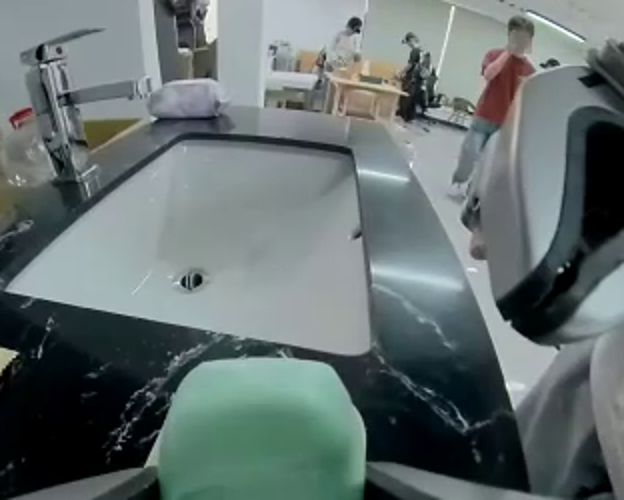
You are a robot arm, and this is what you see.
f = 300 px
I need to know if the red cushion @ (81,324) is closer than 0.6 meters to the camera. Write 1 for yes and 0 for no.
not in frame

